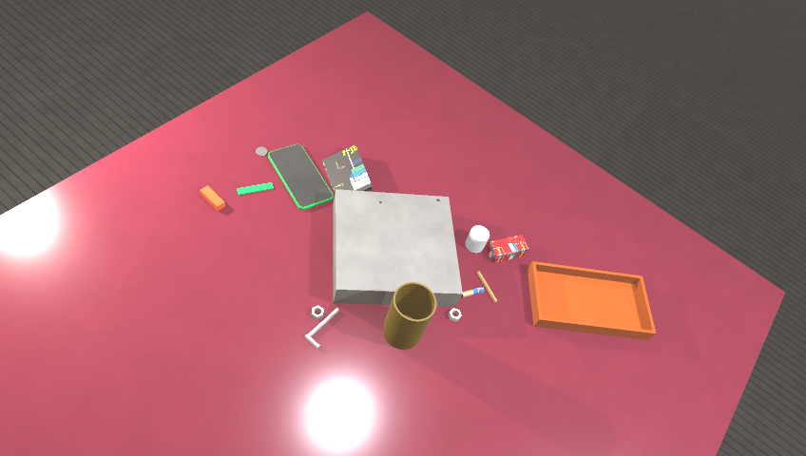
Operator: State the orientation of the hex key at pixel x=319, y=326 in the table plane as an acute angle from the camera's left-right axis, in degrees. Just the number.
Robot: 50
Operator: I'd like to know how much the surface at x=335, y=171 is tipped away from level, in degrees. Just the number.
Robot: 27
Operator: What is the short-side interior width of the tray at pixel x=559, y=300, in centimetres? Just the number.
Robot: 11.1
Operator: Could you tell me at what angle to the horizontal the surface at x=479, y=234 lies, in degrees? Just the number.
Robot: 1
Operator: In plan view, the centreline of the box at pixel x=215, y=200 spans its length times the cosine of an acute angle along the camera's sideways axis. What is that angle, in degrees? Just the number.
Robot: 43
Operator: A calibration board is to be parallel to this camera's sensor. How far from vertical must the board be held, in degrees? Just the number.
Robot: 53
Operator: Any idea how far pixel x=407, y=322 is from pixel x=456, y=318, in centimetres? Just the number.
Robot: 15.0
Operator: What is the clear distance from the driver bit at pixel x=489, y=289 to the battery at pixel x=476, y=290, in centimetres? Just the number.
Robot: 0.7
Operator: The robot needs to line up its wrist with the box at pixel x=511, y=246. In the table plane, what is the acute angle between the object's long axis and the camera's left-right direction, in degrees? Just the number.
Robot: 21
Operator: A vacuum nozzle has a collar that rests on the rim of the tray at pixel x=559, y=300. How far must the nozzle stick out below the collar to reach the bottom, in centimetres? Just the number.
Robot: 2.2
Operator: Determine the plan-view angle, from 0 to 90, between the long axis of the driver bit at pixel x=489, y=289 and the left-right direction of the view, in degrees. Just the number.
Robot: 64
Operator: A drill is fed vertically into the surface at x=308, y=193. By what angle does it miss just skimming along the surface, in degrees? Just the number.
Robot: 90
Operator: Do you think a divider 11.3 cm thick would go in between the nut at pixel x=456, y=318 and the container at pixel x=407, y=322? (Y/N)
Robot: N
